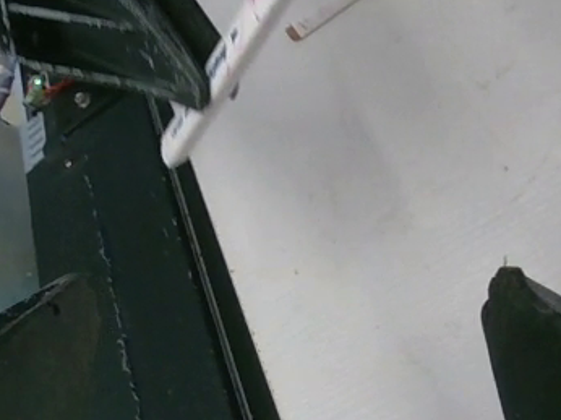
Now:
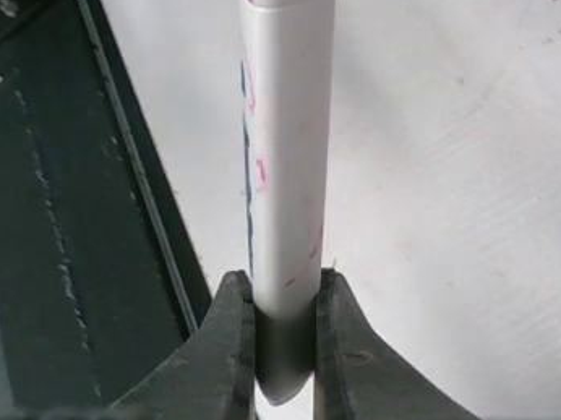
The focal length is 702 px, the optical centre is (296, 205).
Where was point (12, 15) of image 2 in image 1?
[84, 106]
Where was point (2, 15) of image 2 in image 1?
[75, 106]
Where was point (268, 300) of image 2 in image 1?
moved
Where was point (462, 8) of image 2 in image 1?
[507, 102]
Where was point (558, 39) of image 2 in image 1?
out of view
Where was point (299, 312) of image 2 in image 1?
on the gripper
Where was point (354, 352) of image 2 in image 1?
on the gripper
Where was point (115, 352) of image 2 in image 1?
out of view
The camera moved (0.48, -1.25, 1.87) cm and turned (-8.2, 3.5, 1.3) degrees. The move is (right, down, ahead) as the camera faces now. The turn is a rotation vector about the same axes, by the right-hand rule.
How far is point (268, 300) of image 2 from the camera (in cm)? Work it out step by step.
Same point in image 1: it moved, so can't triangulate
Depth by eye ≈ 11.7 cm
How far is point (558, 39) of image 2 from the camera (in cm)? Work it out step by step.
Same point in image 1: out of view, so can't triangulate
Depth by eye ≈ 33.3 cm
